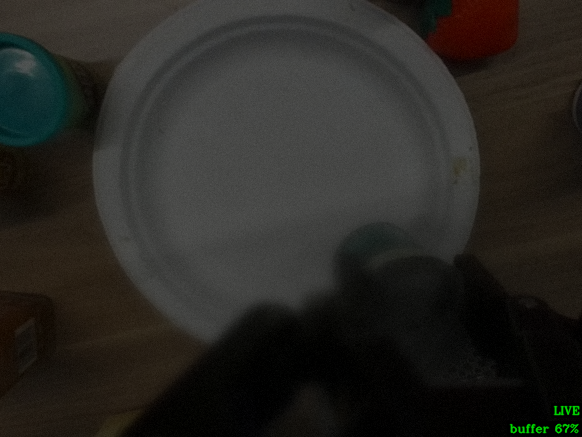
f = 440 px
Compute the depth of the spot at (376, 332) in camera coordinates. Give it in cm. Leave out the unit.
10.4
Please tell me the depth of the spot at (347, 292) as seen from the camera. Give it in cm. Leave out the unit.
13.5
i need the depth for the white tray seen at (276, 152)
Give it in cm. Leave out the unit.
26.8
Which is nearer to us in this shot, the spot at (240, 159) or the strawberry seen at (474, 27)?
strawberry seen at (474, 27)
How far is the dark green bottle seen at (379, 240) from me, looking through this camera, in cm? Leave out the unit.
18.2
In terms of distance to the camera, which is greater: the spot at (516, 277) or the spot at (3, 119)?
spot at (516, 277)
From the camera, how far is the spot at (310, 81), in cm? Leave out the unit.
25.4
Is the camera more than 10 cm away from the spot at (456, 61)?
Yes.
